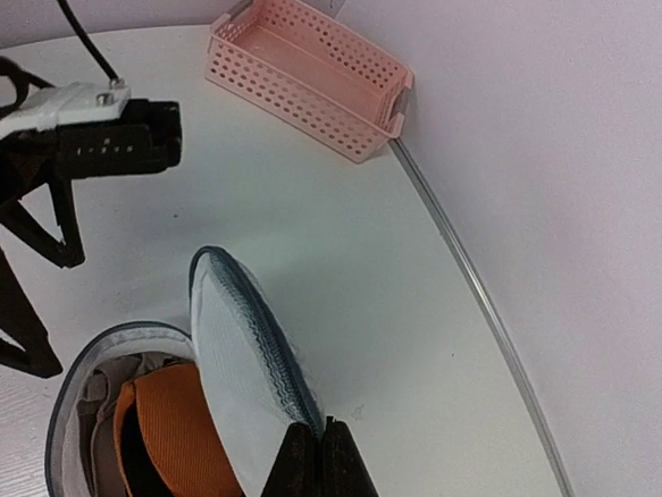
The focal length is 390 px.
Q1. closest to cam between the surface at (116, 262) and the surface at (443, 222)?
A: the surface at (116, 262)
B: the surface at (443, 222)
A1. A

Q2. closest to cam between the surface at (123, 286) and the surface at (613, 393)?
A: the surface at (123, 286)
B: the surface at (613, 393)
A2. A

Q3. closest to cam between the surface at (252, 198) and the surface at (170, 353)?
A: the surface at (252, 198)
B: the surface at (170, 353)
A3. B

